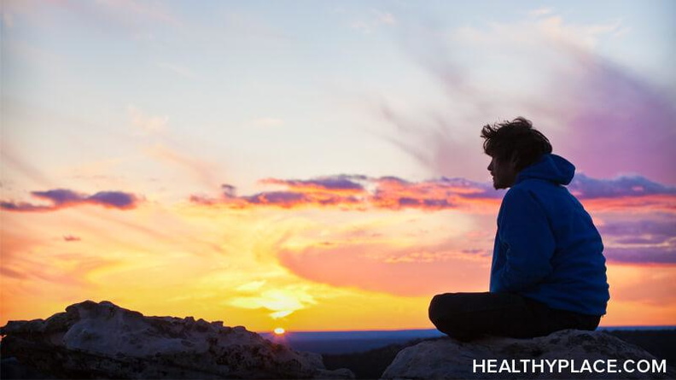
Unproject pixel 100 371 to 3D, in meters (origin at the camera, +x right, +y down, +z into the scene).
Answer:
(-2.13, 1.62, 6.04)

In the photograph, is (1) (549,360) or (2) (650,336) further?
(2) (650,336)

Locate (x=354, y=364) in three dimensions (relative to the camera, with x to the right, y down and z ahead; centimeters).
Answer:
(30, 313, 1209)

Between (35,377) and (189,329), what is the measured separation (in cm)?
156

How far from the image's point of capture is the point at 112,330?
6.63m

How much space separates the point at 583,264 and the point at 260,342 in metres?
3.24

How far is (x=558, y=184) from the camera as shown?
6.74 metres

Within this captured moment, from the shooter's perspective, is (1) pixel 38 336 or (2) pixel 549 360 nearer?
(2) pixel 549 360

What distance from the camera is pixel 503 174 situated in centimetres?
689

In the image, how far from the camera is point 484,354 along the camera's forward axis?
612 cm

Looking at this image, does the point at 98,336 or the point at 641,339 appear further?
the point at 641,339

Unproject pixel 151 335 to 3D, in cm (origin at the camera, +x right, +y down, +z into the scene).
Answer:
(-184, 143, 664)

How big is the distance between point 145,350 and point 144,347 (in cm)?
4

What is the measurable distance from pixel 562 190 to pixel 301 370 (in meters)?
3.13

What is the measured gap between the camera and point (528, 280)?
20.0 ft

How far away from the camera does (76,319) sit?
7020 millimetres

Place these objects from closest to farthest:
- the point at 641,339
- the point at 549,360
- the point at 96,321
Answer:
1. the point at 549,360
2. the point at 96,321
3. the point at 641,339

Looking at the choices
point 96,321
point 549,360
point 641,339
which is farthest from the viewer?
point 641,339

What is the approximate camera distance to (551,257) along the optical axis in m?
6.21

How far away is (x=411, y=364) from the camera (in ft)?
20.5

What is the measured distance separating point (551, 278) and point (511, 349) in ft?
2.49

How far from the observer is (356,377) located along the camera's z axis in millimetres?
6664

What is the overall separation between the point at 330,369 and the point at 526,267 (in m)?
2.46
